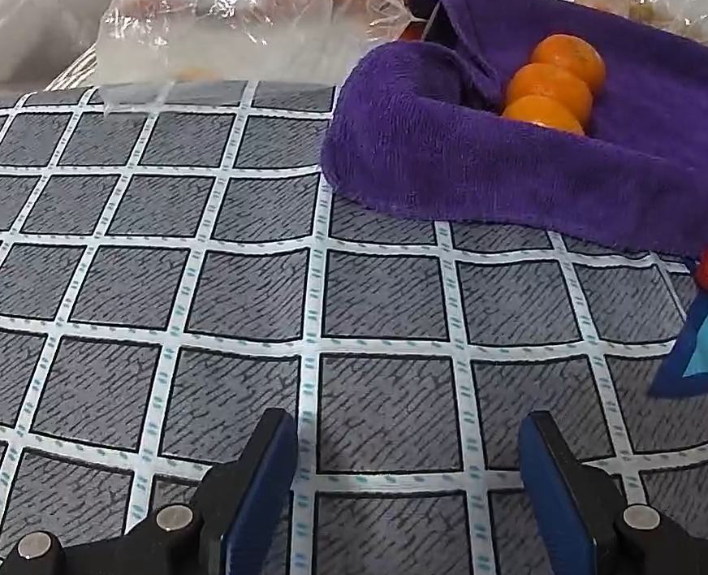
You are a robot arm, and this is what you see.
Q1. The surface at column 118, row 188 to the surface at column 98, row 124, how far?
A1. 1.9 inches

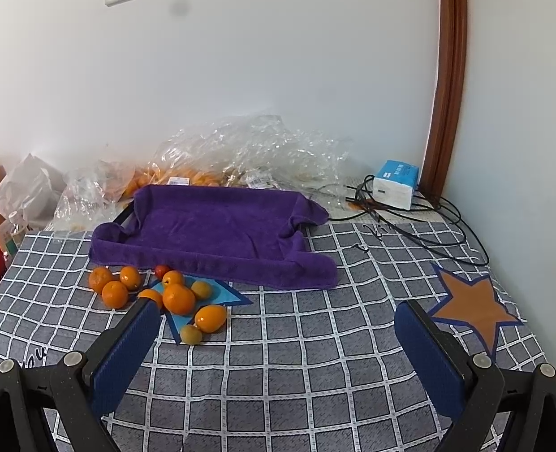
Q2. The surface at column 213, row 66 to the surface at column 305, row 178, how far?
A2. 13.1 inches

